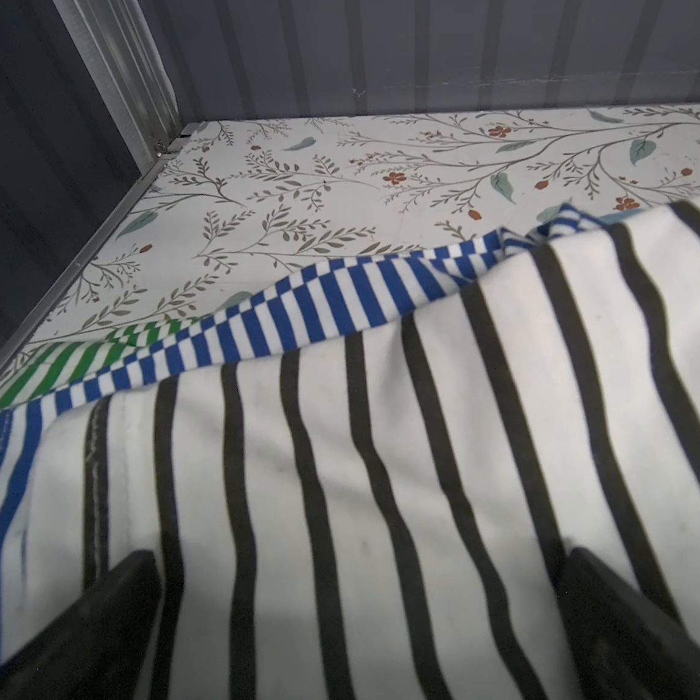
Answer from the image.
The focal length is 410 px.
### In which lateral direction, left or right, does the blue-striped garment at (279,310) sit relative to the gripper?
Measured against the claw, the blue-striped garment at (279,310) lies left.

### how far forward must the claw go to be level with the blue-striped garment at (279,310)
Along the gripper's pointing direction, the blue-striped garment at (279,310) lies ahead of the fingertips by 5.6 cm.

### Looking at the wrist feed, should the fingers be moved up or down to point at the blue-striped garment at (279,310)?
For pointing at the blue-striped garment at (279,310), the required shift in the wrist image is up.

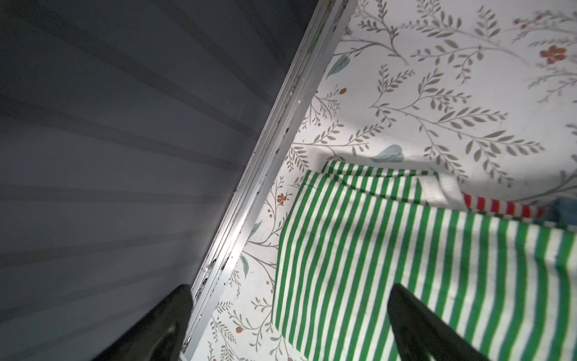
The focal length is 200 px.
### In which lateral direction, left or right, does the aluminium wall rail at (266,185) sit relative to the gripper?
Measured against the claw, the aluminium wall rail at (266,185) lies left.

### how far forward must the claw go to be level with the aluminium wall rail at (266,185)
Along the gripper's pointing direction, the aluminium wall rail at (266,185) lies ahead of the fingertips by 18.6 cm.

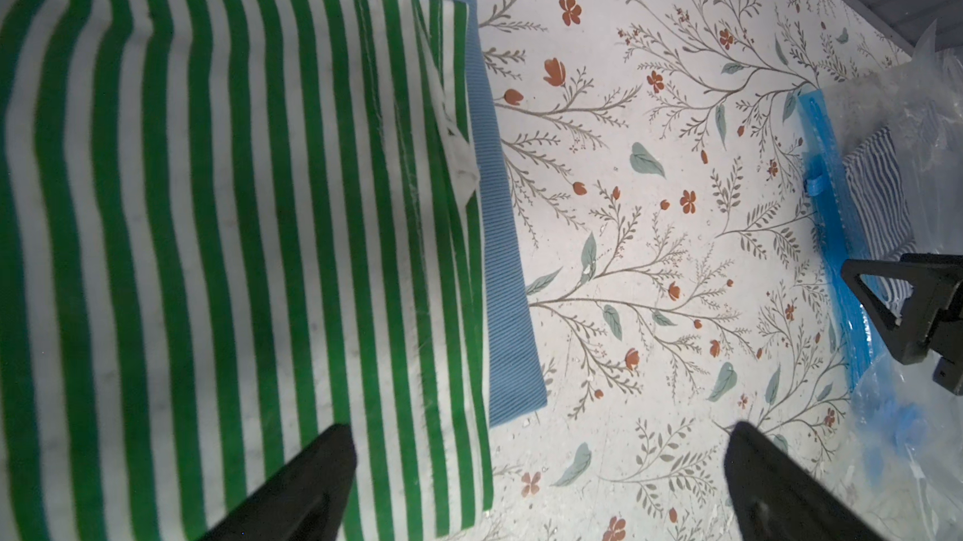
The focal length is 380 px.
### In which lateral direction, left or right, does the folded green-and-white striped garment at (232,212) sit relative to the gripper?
Measured against the claw, the folded green-and-white striped garment at (232,212) lies left.

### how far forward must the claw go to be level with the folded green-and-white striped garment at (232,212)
Along the gripper's pointing direction, the folded green-and-white striped garment at (232,212) lies ahead of the fingertips by 3.6 cm.

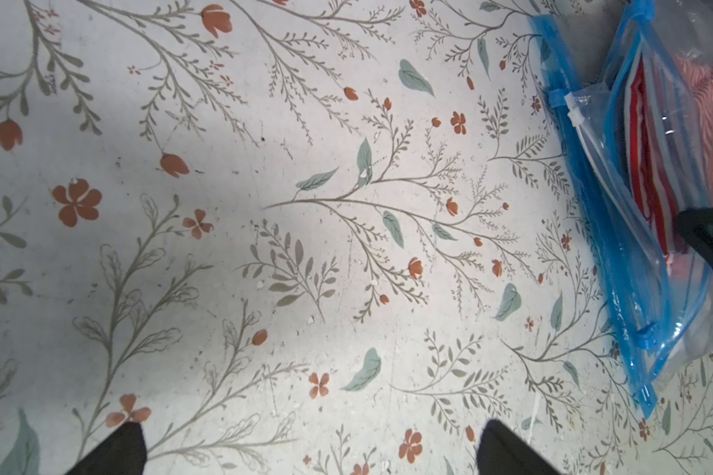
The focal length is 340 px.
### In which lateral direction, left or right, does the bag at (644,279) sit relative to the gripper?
Measured against the claw, the bag at (644,279) lies right.

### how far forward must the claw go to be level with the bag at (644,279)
Along the gripper's pointing direction, the bag at (644,279) lies ahead of the fingertips by 18.0 cm.

